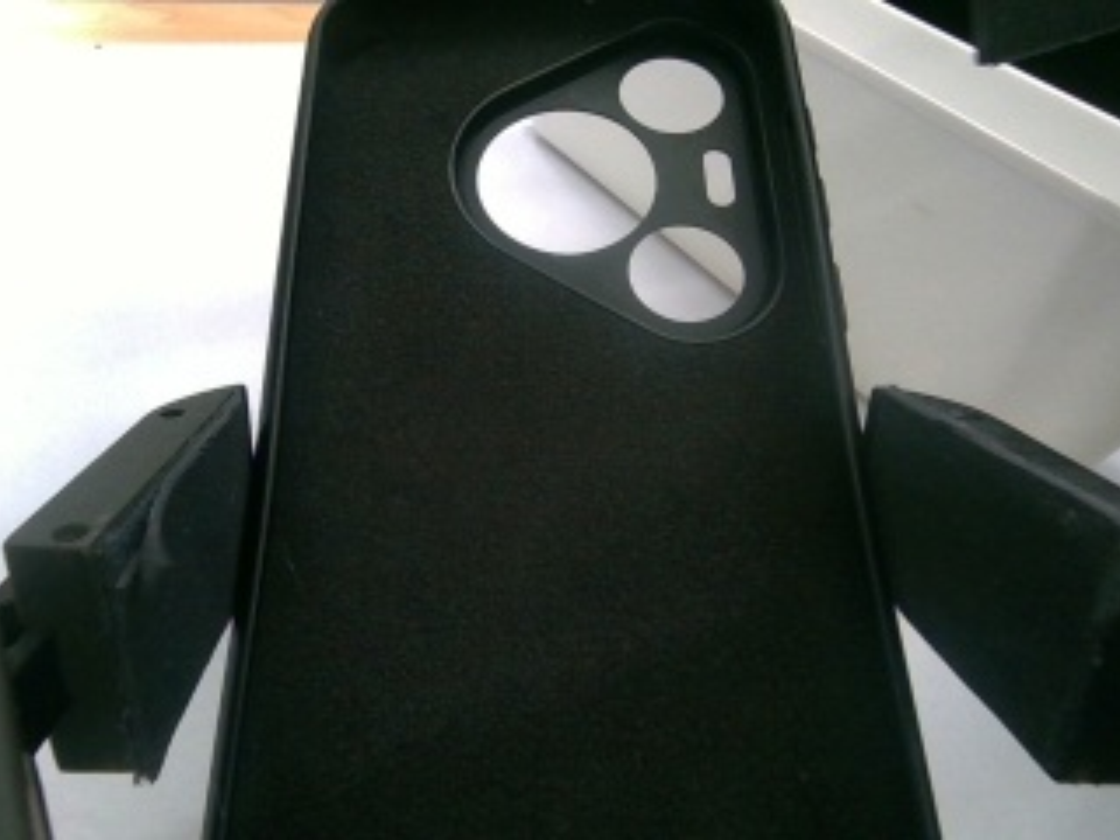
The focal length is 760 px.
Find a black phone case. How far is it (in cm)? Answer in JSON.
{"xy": [565, 642], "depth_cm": 8.2}
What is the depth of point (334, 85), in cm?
11.3
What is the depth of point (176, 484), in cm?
7.2
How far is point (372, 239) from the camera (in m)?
0.103
